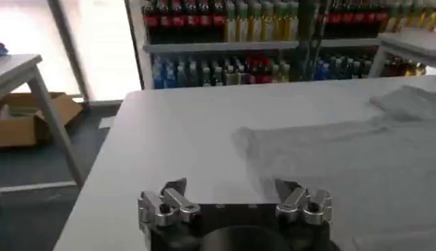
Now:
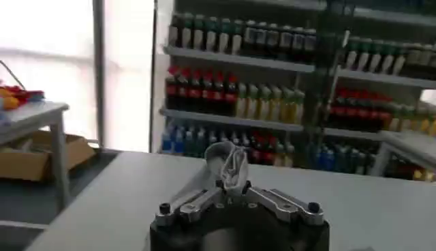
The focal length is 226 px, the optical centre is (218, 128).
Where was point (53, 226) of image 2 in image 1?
[93, 174]
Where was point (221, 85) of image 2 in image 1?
[207, 7]
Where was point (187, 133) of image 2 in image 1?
[178, 68]
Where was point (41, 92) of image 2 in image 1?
[2, 45]
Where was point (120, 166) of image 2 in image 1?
[132, 107]
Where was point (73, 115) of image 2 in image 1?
[46, 68]
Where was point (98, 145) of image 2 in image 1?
[83, 99]
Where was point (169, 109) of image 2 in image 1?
[152, 44]
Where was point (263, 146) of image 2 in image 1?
[259, 69]
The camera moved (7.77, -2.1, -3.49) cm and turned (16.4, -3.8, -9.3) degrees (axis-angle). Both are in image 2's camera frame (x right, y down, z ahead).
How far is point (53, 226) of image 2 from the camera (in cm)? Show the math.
In image 1: (93, 174)
Lens distortion: small
Without the rotation = (93, 174) rotated by (-16.4, 3.8, 9.3) degrees = (90, 222)
Disparity in x = 90 − 53 = 37 px
Pixels from centre = 90 − 218 = -128 px
Depth = (focal length × move right − pixels from centre × move ahead) ÷ disparity = (226 × 7.77 − (-128) × (-3.49)) ÷ 37 = (1756.02 − 446.72) ÷ 37 = 1309.3 ÷ 37 = 35.4 cm
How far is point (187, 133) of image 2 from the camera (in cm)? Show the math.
In image 1: (178, 68)
Lens distortion: small
Without the rotation = (178, 68) rotated by (-16.4, 3.8, 9.3) degrees = (199, 130)
Disparity in x = 199 − 187 = 12 px
Pixels from centre = 199 − 218 = -19 px
Depth = (focal length × move right − pixels from centre × move ahead) ÷ disparity = (226 × 7.77 − (-19) × (-3.49)) ÷ 12 = (1756.02 − 66.31) ÷ 12 = 1689.71 ÷ 12 = 140.8 cm
